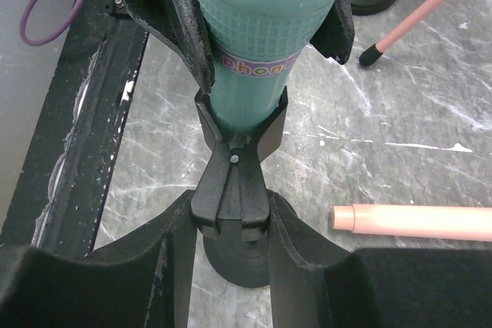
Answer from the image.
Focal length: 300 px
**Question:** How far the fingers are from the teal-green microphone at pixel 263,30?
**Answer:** Estimated at 8.7 centimetres.

